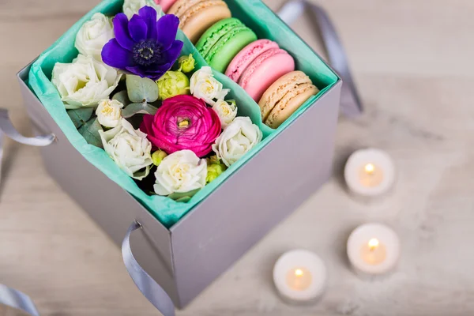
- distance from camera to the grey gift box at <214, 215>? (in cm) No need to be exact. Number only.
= 75
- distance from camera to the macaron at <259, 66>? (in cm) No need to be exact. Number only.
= 78
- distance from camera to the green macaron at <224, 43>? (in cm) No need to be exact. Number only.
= 79
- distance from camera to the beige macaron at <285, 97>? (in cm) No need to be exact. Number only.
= 77
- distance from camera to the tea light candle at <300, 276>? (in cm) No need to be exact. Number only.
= 82
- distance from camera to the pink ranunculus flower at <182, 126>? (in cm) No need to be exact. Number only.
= 74
